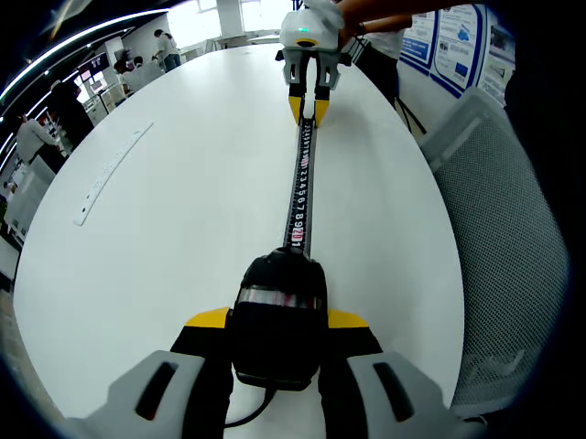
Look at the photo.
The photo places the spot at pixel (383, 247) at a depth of 173 mm.
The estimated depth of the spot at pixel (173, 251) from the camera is 174 mm.
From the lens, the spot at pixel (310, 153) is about 232 mm away.
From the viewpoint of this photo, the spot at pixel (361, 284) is 156 mm away.
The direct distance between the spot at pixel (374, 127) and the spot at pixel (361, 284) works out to 279 mm.
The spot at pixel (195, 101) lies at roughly 382 mm from the camera.
